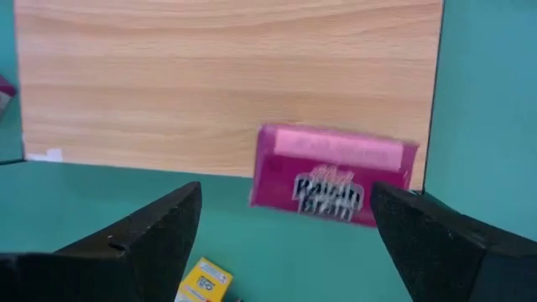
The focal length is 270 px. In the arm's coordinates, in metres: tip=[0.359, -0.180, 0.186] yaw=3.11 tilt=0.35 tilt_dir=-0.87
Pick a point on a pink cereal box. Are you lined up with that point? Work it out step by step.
Pink cereal box: pixel (334, 174)
Spot straight below the gripper: (298, 187)
Error right in the image ≈ 0.016 m
Error up in the image ≈ 0.007 m
Image right, in the arm's axes = (cos(yaw), sin(yaw)) = (cos(3.11), sin(3.11)) = (-1.000, 0.032)
Image up, in the arm's axes = (-sin(yaw), cos(yaw)) = (-0.032, -1.000)
Move = error right × image right + error up × image up = 0.016 × (-1.000, 0.032) + 0.007 × (-0.032, -1.000) = (-0.016, -0.006) m
New position = tip + move = (0.359, -0.180) + (-0.016, -0.006) = (0.343, -0.186) m
Length of the move = √((-0.016)² + (-0.006)²) = 0.017 m
Lined up (within 0.02 m)? 0.017 < 0.02, so yes
